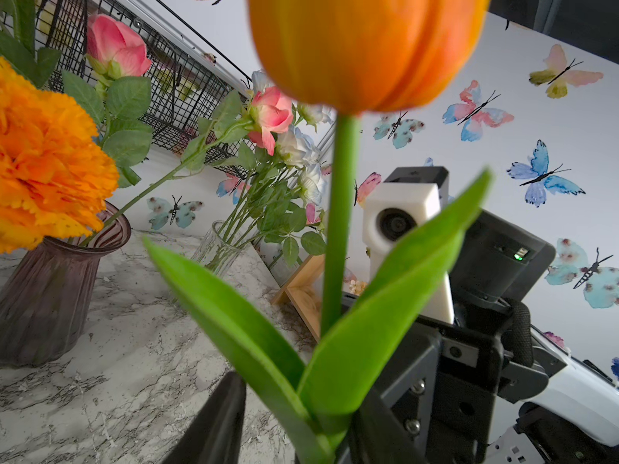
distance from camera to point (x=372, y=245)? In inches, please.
4.9 in

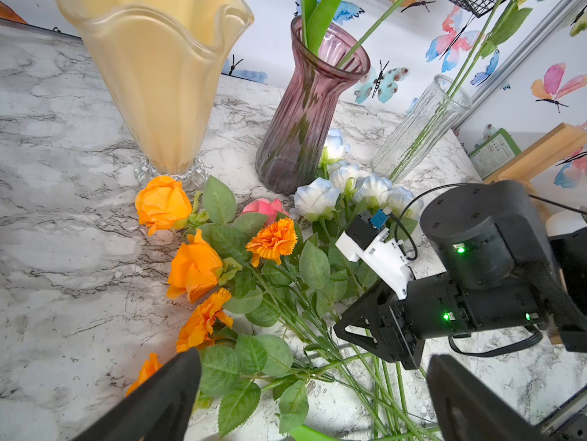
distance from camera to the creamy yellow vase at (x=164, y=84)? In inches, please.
8.5 in

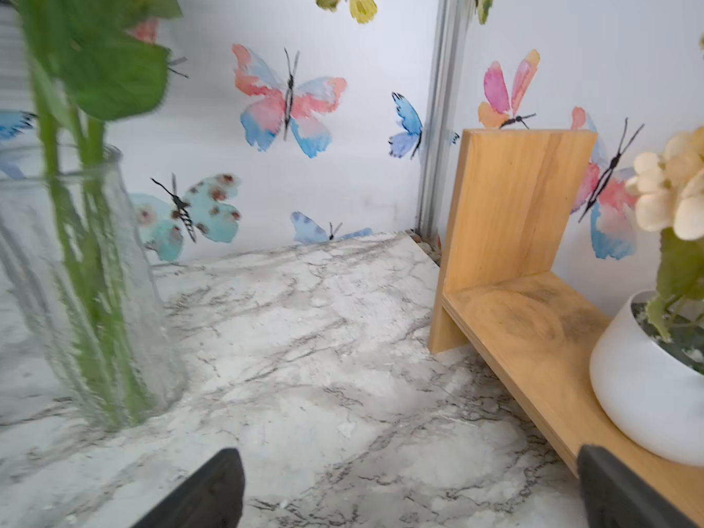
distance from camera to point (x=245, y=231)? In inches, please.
21.4 in

